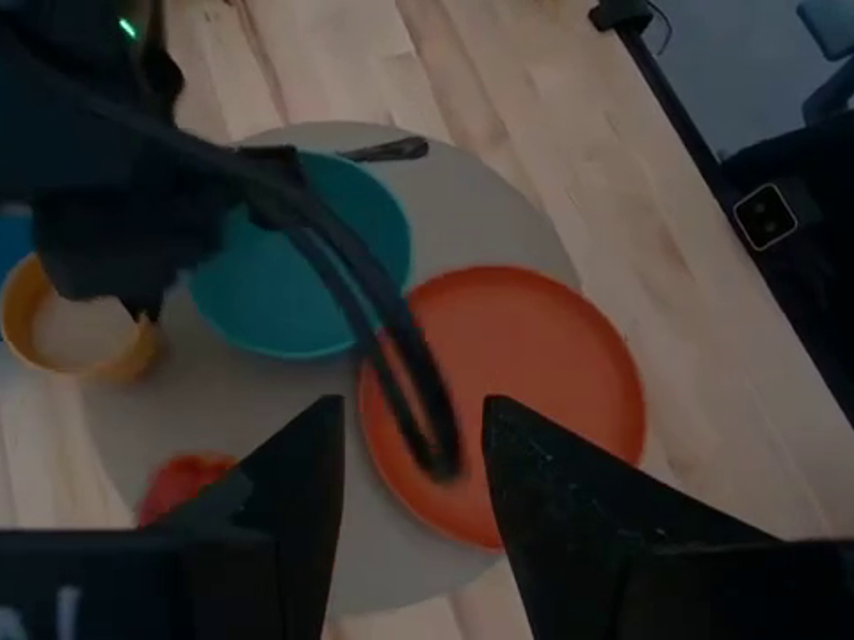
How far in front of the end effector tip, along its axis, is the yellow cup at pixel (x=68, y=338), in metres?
To be level with the yellow cup at pixel (x=68, y=338), the gripper must still advance 0.24 metres.
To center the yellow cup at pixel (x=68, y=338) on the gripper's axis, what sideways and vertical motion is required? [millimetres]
The in-plane displacement from the gripper axis to the yellow cup at pixel (x=68, y=338) amounts to 203 millimetres to the left and 76 millimetres down.
